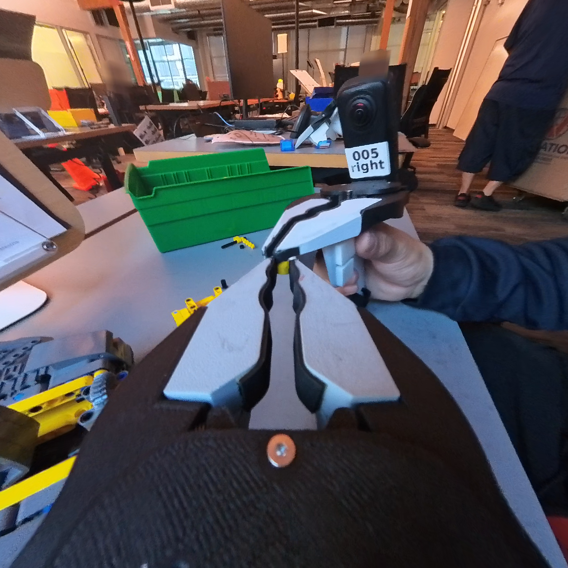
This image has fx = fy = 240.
What's the straight distance from the person located at column 522, row 92 over to the grey table located at column 123, row 282?
The distance from the person located at column 522, row 92 to the grey table located at column 123, row 282 is 267.7 centimetres.
What's the straight distance from the green bin located at column 215, row 199 over to the point at column 511, row 247?
The distance from the green bin located at column 215, row 199 to the point at column 511, row 247 is 38.2 centimetres.
What's the straight distance from the point at column 458, row 380 over to the point at column 175, row 170?
The distance from the point at column 458, row 380 to the point at column 175, row 170 is 57.2 centimetres.
What's the straight distance from the point at column 185, row 411 over to the point at column 417, row 42?
The distance from the point at column 185, row 411 to the point at column 417, row 42 is 413.9 centimetres.
What's the straight distance from the point at column 272, row 97 over to the point at column 377, row 142?
The distance from the point at column 272, row 97 to the point at column 377, row 142 is 154.4 centimetres.
Can you see whether the person located at column 522, row 92 or the grey table located at column 123, row 282 is farther from the camera?
Checking the person located at column 522, row 92 against the grey table located at column 123, row 282, the farther from the camera turns out to be the person.
Quick one: the point at column 272, row 97 nearer the lens than the green bin located at column 215, row 199? True or false?
false
Does the point at column 417, row 42 sit beyond the 200 centimetres mark from the camera? True or false?
true
